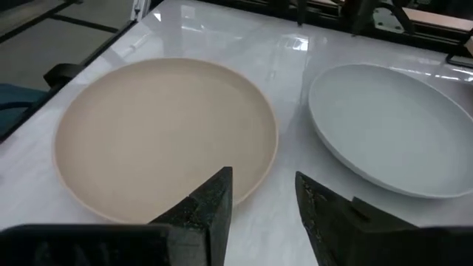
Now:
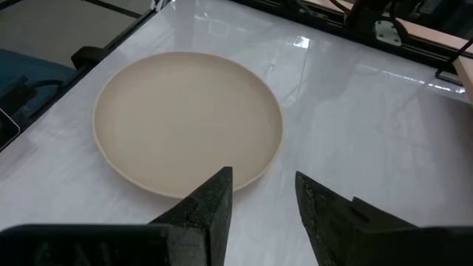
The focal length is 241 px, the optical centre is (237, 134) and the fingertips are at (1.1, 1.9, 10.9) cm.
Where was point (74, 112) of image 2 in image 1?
[41, 133]
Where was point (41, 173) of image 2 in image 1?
out of view
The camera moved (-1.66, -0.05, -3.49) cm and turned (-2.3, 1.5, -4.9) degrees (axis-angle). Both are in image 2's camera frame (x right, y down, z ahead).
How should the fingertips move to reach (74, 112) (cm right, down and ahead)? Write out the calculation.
Same point in image 1: (41, 133)
Lens distortion: small
Corrected for the turn = (41, 133) rotated by (2.3, -1.5, 4.9) degrees = (31, 106)
Shift in x = 31 - 74 = -43 px
Pixels from centre = 31 - 237 = -206 px
Depth = (focal length * move right - pixels from centre * move ahead) / shift = (241 * (-1.66) - (-206) * (-3.49)) / (-43) = (-400.06 - 718.94) / (-43) = -1119 / (-43) = 26.0 cm
Right of the camera ≈ -17.8 cm
Down from the camera ≈ -2.4 cm
Offset = (right, down, depth) - fingertips = (-17.8, -2.4, 26.0) - (1.1, 1.9, 10.9) = (-18.9, -4.3, 15.1) cm
Would closing now pinch that exact spot? no
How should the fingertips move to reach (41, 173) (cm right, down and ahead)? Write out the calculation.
Same point in image 1: out of view, so can't triangulate
Estimated depth ≈ 21.5 cm
Right of the camera ≈ -17.7 cm
Down from the camera ≈ 3.5 cm
Offset = (right, down, depth) - fingertips = (-17.7, 3.5, 21.5) - (1.1, 1.9, 10.9) = (-18.8, 1.6, 10.6) cm
Would closing now pinch that exact spot? no
